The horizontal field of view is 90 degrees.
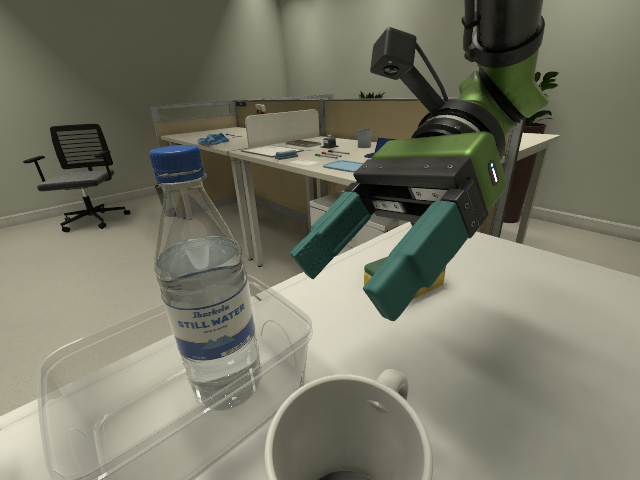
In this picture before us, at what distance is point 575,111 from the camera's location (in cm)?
224.0

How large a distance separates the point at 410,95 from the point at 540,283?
3134 millimetres

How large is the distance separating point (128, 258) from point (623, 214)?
351.4 centimetres

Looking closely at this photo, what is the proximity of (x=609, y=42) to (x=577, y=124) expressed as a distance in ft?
1.619

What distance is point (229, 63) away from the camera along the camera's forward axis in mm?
3888

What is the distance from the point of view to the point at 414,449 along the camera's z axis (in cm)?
16.6

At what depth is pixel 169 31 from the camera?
3.387 m

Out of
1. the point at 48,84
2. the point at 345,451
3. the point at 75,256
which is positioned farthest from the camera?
the point at 48,84

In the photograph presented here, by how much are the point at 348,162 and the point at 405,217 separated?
117.3 cm

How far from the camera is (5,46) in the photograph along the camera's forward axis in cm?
266.3

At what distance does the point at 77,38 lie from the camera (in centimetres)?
293.6

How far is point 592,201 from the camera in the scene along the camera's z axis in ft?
7.630

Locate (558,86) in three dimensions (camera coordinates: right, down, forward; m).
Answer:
(1.696, -1.092, 2.266)

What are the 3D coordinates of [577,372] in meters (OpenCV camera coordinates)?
(0.241, 0.124, 0.299)

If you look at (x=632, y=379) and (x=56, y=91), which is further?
(x=56, y=91)

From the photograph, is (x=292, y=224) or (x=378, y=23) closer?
(x=292, y=224)

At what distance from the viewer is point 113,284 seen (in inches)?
78.43

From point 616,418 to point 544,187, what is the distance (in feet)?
9.176

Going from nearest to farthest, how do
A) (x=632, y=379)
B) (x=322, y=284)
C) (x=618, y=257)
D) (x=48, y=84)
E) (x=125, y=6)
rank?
1. (x=632, y=379)
2. (x=322, y=284)
3. (x=618, y=257)
4. (x=48, y=84)
5. (x=125, y=6)

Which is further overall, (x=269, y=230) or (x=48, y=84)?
(x=48, y=84)

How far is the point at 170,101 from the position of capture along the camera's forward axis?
3589 mm

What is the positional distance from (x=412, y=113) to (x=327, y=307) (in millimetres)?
1536

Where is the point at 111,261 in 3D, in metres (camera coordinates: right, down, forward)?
(-1.488, 0.153, 2.274)
